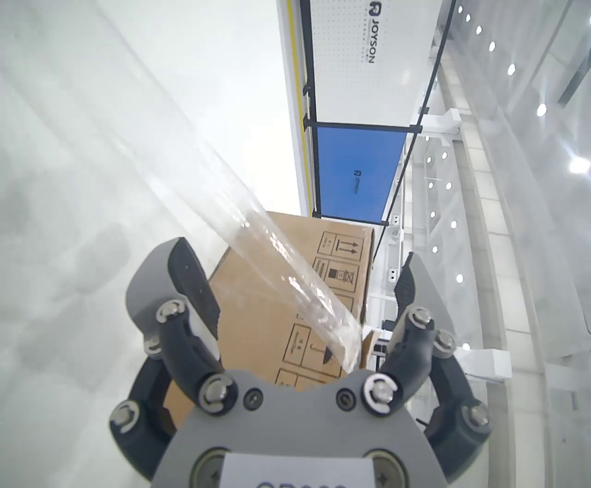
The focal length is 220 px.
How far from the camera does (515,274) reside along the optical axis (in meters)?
6.214

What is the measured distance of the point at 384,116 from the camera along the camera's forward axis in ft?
6.911

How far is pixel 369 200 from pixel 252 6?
237.9 centimetres

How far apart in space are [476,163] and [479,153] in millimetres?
499

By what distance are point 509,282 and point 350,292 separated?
8.541m

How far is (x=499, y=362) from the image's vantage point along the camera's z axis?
17.309 feet

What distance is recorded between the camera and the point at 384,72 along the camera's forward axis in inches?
71.31

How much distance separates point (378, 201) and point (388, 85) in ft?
4.659

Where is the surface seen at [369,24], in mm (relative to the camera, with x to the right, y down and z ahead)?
(516, -1672, 1575)

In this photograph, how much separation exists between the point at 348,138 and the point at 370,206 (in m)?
1.062

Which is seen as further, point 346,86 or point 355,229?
point 346,86

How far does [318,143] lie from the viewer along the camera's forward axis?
254.5 cm

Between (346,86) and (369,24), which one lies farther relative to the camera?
(346,86)

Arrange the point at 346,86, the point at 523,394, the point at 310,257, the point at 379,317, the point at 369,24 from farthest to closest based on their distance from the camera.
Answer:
the point at 379,317
the point at 523,394
the point at 346,86
the point at 369,24
the point at 310,257

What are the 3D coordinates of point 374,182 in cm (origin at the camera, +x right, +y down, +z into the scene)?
(92.2, -77.4, 277.9)

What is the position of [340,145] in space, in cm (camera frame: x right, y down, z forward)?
(44.1, -111.6, 249.1)

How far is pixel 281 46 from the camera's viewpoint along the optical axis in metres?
1.522

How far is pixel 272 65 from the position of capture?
4.759 ft

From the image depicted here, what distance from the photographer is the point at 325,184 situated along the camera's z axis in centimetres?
301.7

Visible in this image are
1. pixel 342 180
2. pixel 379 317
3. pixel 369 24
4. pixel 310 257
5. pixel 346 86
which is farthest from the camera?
pixel 379 317

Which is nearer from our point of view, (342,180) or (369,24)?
(369,24)

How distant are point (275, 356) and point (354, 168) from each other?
2.764 metres

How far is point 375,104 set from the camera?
80.50 inches
